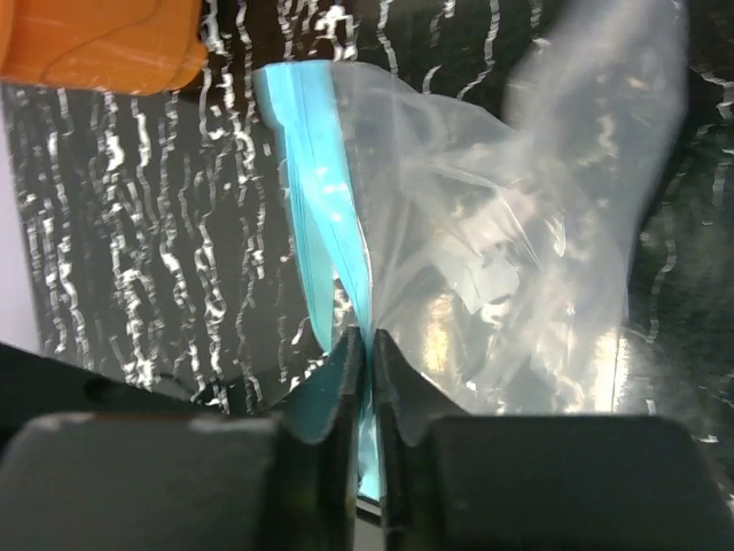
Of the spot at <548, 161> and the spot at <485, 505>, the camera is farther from the spot at <548, 161>.
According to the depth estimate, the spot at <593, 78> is 26 centimeters from the camera.
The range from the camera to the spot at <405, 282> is 32 centimeters.
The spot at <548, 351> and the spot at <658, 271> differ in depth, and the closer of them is the spot at <658, 271>.
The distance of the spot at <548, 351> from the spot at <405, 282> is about 11 centimeters.
